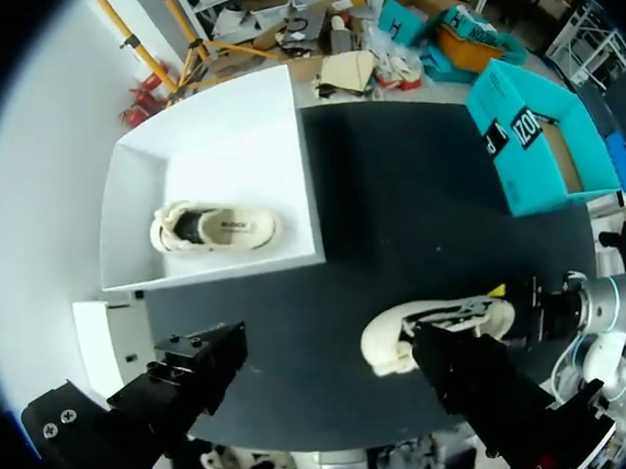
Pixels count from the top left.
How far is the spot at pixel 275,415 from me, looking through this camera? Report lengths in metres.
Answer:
The depth is 0.328 m.
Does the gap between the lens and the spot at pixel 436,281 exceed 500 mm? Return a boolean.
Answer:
false
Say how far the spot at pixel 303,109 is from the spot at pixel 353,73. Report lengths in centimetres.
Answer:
Roughly 98.7 cm in a straight line.
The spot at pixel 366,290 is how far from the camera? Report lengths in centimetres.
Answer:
Roughly 35.0 cm.
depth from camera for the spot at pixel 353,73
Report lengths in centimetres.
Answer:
Depth: 109.8 cm.
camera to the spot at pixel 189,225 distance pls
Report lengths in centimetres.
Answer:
Approximately 33.4 cm.
